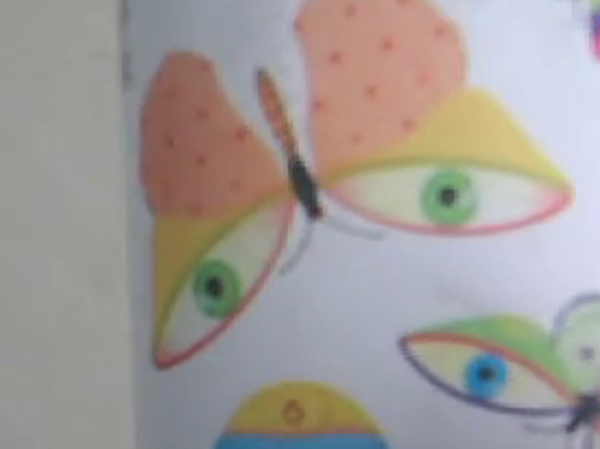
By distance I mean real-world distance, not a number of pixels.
**Question:** Next, the distance between the spot at pixel (308,354) and the spot at pixel (306,144). Tell me briefly.
**Answer:** approx 0.016 m

**Question:** Is the spot at pixel (529,164) nearer the camera than the spot at pixel (27,378), or is it the reverse? Answer in a sentence.
**Answer:** The spot at pixel (529,164) is closest.

**Question:** what's the real distance the spot at pixel (535,312) to the spot at pixel (27,378)
Answer in a sentence.
**Answer:** That's roughly 0.343 m.

**Question:** Is the spot at pixel (535,312) out past 0.04 m from the camera? (yes/no)
**Answer:** Yes

